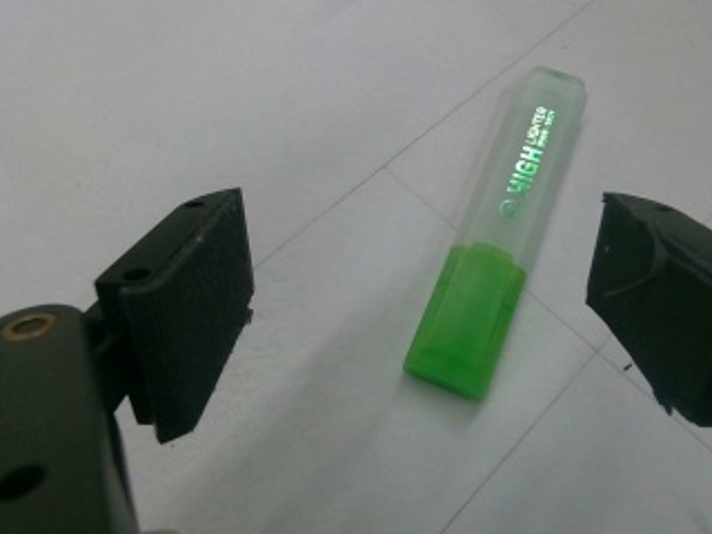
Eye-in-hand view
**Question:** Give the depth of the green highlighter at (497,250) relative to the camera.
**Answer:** The range from the camera to the green highlighter at (497,250) is 5.6 inches.

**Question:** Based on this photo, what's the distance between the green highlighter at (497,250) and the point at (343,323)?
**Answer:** Going straight from the green highlighter at (497,250) to the point at (343,323) covers 2.0 inches.

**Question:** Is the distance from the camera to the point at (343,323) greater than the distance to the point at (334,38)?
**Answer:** No.

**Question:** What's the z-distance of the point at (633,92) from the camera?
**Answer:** The depth of the point at (633,92) is 7.0 inches.

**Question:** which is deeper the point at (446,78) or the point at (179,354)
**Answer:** Of the point at (446,78) and the point at (179,354), the one farther from the camera is the point at (446,78).

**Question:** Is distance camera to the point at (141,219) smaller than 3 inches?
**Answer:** No.

